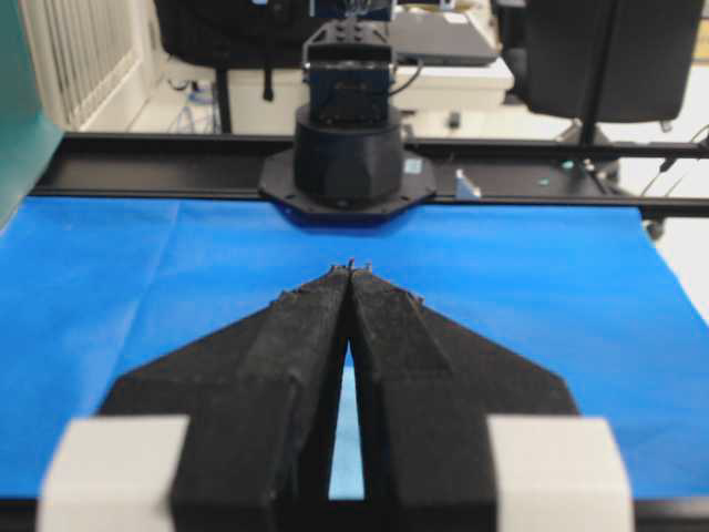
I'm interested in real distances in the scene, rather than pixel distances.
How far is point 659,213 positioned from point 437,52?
68.7 centimetres

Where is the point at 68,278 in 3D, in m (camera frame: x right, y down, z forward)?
(-0.272, 0.017, 0.699)

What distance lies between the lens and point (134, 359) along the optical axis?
1.946 feet

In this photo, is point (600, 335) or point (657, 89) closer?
point (600, 335)

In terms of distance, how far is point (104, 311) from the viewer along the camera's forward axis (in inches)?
25.65

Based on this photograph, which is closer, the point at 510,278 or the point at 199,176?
the point at 510,278

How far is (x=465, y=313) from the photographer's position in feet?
2.145

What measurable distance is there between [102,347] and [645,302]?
1.644 ft

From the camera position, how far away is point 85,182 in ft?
2.913

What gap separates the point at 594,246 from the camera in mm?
766

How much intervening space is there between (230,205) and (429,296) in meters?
0.291

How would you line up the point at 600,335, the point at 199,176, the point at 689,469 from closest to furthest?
1. the point at 689,469
2. the point at 600,335
3. the point at 199,176

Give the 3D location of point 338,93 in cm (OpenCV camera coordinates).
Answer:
(-0.3, -17.2, 72.3)

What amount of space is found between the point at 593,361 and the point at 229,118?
51.99 inches

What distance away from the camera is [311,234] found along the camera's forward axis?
78.5cm

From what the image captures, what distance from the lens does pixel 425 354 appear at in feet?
0.314

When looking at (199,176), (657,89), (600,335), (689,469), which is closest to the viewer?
(689,469)

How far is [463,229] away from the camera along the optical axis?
79.5 cm

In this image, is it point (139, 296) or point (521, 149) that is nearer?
point (139, 296)

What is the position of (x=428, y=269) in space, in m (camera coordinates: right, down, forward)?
(0.088, 0.009, 0.721)

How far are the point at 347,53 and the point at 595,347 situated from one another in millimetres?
368

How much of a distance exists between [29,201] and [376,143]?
42.7 centimetres

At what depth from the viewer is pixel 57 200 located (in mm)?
850
